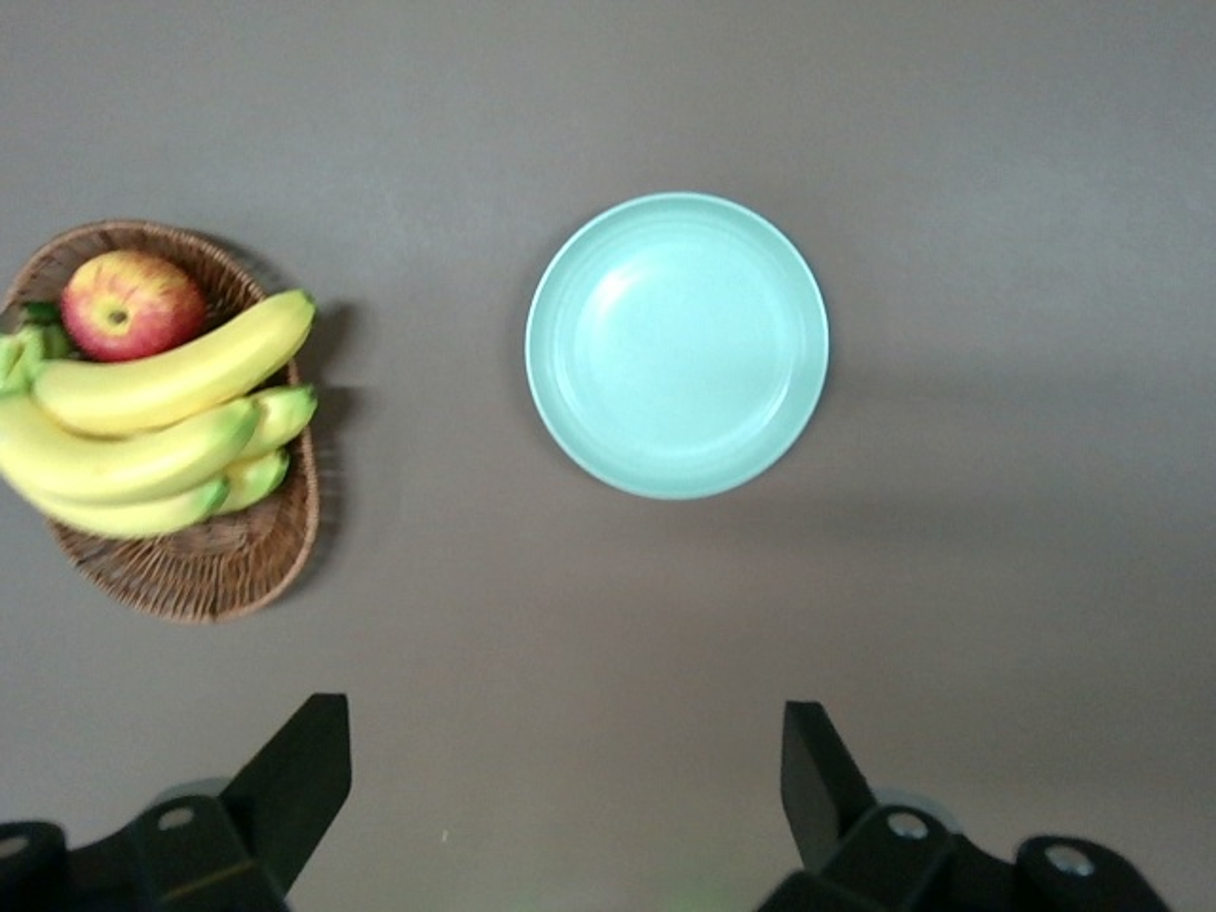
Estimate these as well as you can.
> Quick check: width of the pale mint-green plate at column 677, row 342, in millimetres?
200
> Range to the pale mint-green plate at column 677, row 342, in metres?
0.505
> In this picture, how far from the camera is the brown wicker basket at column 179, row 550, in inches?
21.6
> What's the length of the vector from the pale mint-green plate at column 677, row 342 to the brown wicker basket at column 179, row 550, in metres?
0.400
